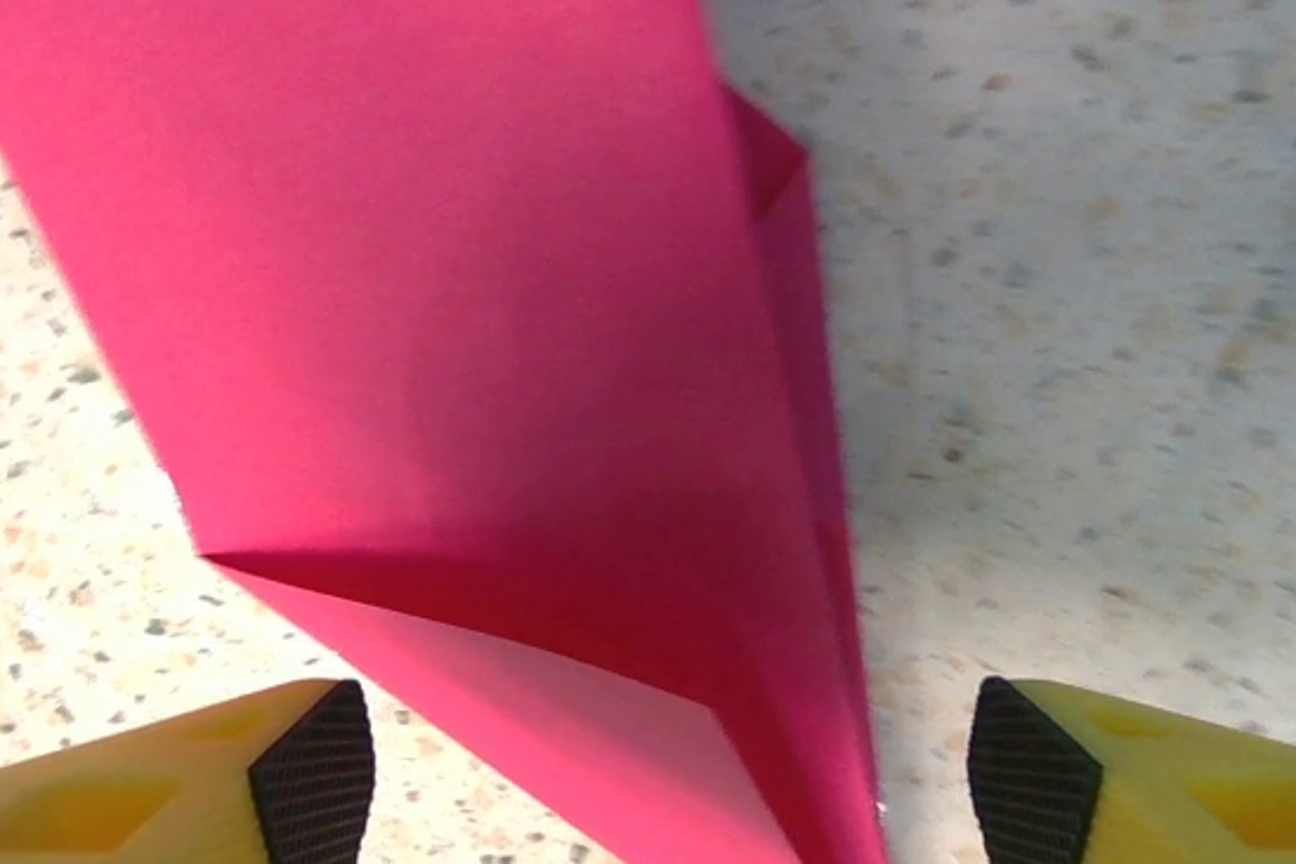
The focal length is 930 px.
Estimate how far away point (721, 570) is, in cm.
11.3
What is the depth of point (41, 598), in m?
0.141
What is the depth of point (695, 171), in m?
0.101
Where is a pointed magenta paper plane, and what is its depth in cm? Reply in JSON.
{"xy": [435, 253], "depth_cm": 10.9}
